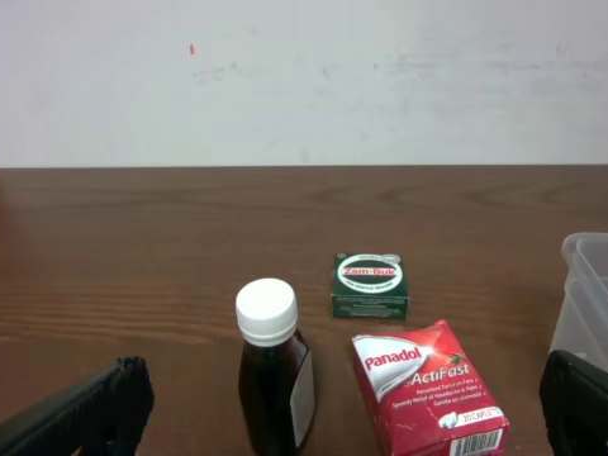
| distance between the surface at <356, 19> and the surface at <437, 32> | 10 centimeters |
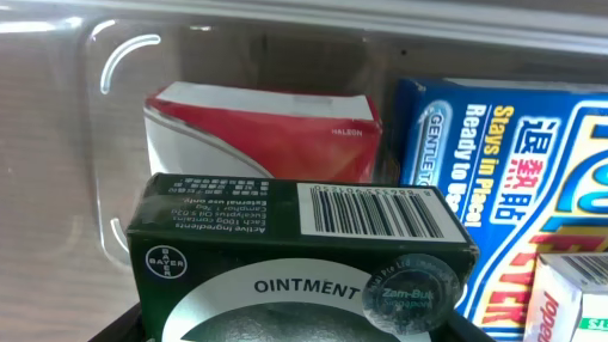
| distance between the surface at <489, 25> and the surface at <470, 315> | 11 centimeters |
